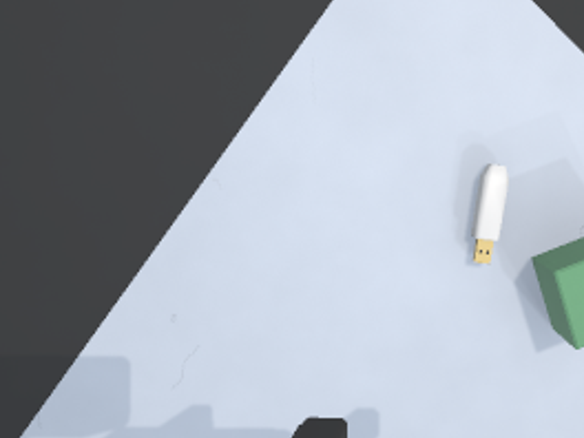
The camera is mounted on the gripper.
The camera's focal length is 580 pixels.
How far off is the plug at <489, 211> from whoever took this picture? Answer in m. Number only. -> 0.26
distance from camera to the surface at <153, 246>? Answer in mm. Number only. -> 293
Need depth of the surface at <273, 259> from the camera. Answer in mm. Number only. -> 289
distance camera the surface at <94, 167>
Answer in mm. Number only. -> 290
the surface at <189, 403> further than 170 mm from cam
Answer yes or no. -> yes
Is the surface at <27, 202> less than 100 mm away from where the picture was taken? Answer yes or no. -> no
